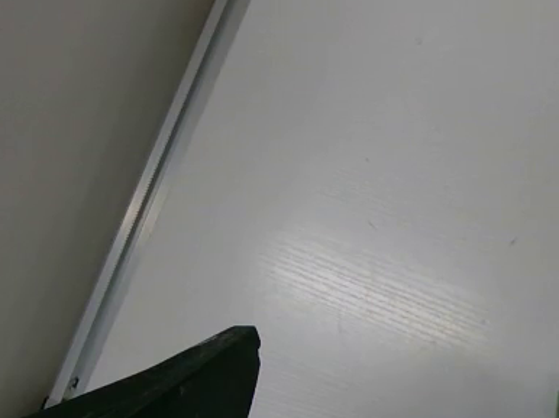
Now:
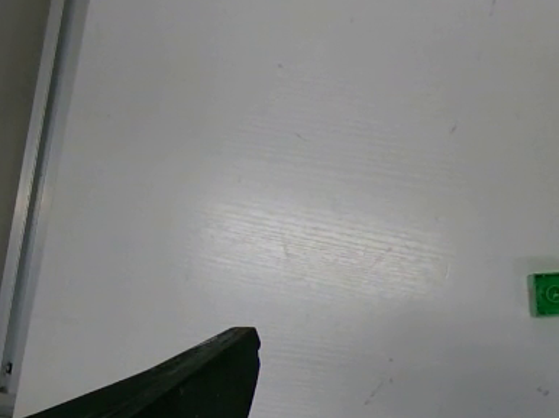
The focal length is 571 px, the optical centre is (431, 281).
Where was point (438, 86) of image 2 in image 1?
[505, 201]
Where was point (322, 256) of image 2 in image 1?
[371, 337]
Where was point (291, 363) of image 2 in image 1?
out of view
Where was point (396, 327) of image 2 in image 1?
[426, 416]
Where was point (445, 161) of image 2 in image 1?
[500, 270]
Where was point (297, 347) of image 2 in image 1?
[332, 417]
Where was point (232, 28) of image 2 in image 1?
[332, 120]
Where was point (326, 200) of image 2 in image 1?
[385, 286]
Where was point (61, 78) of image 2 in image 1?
[178, 139]
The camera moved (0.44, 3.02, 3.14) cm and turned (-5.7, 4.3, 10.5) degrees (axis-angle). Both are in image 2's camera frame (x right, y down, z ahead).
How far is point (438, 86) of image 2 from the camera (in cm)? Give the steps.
Same point in image 1: (505, 201)
Lens distortion: small
With the camera's turn undone = (505, 201) rotated by (5.7, -4.3, -10.5) degrees = (442, 135)
Shift in y = 135 − 86 = 49 px
Pixels from centre = 135 − 281 = -146 px
Depth = (focal length × move down − pixels from centre × move ahead) / shift = (571 × 3.02 − (-146) × 3.14) / 49 = (1724.42 − (-458.44)) / 49 = 2182.86 / 49 = 44.5 cm
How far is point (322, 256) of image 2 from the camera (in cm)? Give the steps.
Same point in image 1: (371, 337)
Lens distortion: small
With the camera's turn undone = (371, 337) rotated by (5.7, -4.3, -10.5) degrees = (334, 295)
Shift in y = 295 − 256 = 39 px
Pixels from centre = 295 − 281 = 14 px
Depth = (focal length × move down − pixels from centre × move ahead) / shift = (571 × 3.02 − 14 × 3.14) / 39 = (1724.42 − 43.96) / 39 = 1680.46 / 39 = 43.1 cm
